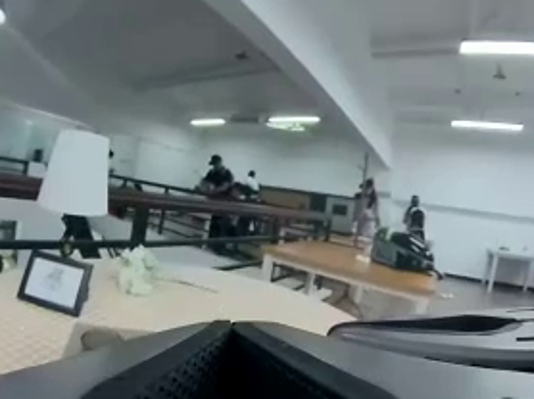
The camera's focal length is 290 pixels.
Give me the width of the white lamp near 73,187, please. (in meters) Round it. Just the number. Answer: 0.12
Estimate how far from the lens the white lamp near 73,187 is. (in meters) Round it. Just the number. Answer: 0.54
